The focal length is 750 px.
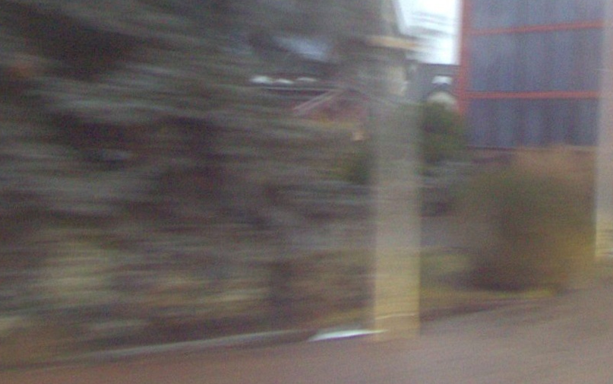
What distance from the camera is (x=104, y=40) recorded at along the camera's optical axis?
24.5ft

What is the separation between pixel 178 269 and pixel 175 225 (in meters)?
0.94

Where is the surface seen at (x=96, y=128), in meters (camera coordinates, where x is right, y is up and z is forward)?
(-2.34, 0.70, 8.79)

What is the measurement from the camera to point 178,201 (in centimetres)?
793

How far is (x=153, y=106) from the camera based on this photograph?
6.71m

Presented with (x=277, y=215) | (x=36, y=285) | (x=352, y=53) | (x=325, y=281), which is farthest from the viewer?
(x=277, y=215)

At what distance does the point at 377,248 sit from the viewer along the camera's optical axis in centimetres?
1214

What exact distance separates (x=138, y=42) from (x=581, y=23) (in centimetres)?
2015

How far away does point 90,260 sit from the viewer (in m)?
6.97

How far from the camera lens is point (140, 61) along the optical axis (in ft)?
22.6

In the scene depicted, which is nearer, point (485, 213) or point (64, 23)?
point (64, 23)

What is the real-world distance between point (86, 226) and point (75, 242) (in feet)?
1.13

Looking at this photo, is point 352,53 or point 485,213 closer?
point 352,53

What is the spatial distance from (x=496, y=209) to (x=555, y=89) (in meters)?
18.2

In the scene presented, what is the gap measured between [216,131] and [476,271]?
3217 millimetres

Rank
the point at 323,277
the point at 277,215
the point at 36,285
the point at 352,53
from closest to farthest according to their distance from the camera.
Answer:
the point at 36,285 → the point at 352,53 → the point at 323,277 → the point at 277,215

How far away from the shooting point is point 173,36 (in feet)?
23.9

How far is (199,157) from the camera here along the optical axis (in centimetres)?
820

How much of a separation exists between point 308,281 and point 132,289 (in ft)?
5.18

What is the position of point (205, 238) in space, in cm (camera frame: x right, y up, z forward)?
(-98, -44, 766)

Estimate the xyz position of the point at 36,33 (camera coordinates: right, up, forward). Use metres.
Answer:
(-2.73, 1.57, 7.99)

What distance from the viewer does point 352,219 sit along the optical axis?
7486 mm

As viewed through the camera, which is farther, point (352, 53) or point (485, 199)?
point (485, 199)
